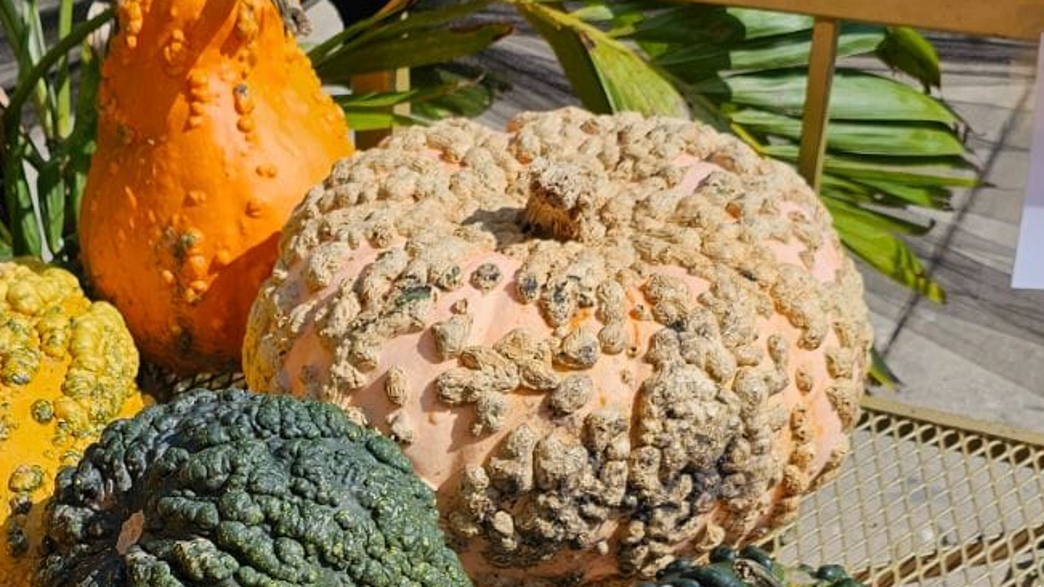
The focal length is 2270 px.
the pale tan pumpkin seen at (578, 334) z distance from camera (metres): 0.92
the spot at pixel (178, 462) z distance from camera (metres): 0.86
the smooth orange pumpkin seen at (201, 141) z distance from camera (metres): 1.05
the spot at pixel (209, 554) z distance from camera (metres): 0.83
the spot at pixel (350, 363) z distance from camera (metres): 0.94
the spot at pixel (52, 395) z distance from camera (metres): 0.98
